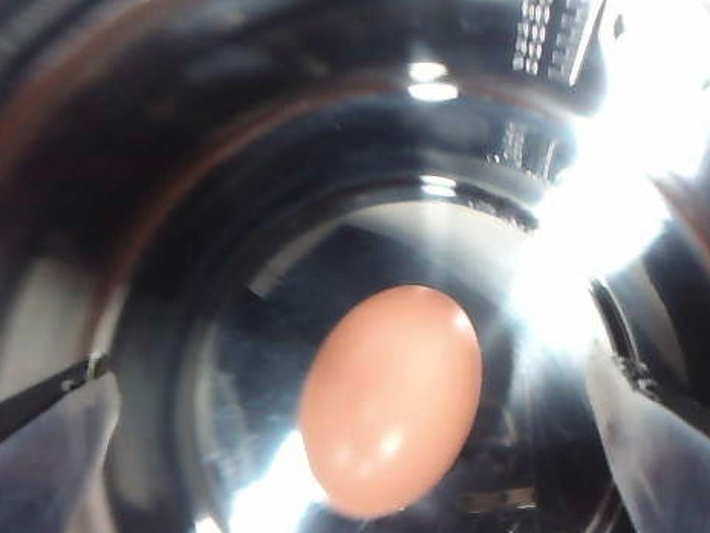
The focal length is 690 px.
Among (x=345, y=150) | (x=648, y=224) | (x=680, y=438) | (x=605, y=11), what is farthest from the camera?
(x=345, y=150)

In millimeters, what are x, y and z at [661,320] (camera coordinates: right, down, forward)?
(83, 15, 188)

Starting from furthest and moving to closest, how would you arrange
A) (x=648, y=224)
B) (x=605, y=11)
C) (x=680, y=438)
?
(x=648, y=224), (x=605, y=11), (x=680, y=438)

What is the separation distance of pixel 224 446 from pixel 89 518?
4.3 centimetres

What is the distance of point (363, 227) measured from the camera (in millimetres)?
218

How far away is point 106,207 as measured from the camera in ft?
0.598

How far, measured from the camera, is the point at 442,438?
0.527 feet

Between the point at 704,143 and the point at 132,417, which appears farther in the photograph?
the point at 132,417

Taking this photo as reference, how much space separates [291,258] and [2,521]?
132 mm

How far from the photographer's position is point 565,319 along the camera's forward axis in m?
0.209

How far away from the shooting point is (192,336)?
0.702 feet

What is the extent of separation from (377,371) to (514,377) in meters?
0.067

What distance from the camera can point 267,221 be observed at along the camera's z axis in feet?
0.713

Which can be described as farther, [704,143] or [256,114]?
[256,114]

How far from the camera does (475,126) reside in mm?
196

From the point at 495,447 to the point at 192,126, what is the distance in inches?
4.94

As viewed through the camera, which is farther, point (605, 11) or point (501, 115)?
point (501, 115)

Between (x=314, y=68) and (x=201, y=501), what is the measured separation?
0.130 meters

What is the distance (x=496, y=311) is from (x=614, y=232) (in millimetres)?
43

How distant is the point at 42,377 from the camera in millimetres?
173

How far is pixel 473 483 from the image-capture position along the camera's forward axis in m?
0.202

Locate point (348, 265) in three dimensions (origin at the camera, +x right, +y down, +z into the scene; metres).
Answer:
(-0.002, 0.000, 0.217)

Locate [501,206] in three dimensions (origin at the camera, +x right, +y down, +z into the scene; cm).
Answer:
(4.5, -1.9, 21.2)
